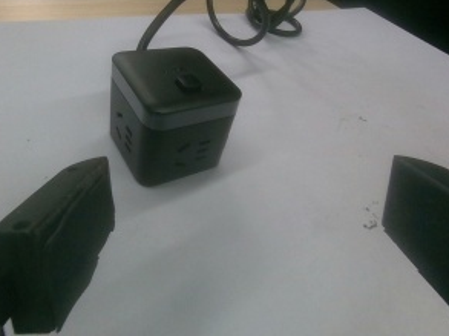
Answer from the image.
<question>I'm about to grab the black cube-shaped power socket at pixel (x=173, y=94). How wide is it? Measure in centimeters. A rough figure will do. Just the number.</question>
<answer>7</answer>
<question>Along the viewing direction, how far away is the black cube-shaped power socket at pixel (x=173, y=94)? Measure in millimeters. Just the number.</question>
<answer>171</answer>
